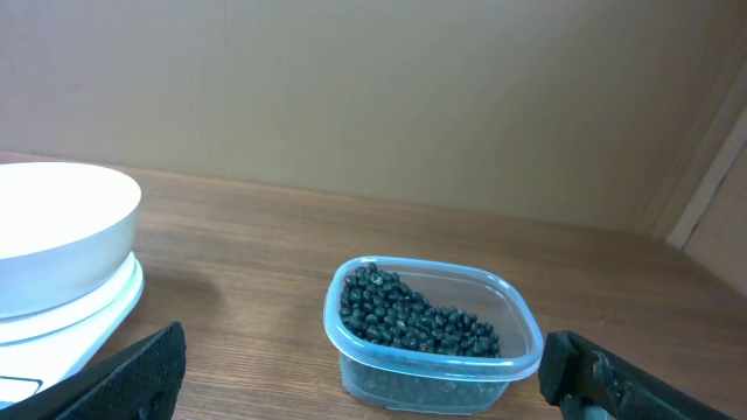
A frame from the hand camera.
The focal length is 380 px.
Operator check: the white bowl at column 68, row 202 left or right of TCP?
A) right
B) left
B) left
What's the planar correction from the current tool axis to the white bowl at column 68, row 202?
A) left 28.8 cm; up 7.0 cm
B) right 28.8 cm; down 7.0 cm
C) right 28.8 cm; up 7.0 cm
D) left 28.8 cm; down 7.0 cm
D) left 28.8 cm; down 7.0 cm
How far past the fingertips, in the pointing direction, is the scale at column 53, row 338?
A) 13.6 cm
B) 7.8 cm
A) 13.6 cm
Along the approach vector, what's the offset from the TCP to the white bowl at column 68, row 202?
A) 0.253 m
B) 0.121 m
A) 0.253 m
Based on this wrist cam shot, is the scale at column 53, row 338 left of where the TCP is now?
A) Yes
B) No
A) Yes
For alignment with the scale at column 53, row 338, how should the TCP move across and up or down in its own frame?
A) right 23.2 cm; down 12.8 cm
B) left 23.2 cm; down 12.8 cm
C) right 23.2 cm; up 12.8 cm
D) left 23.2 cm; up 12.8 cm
B) left 23.2 cm; down 12.8 cm
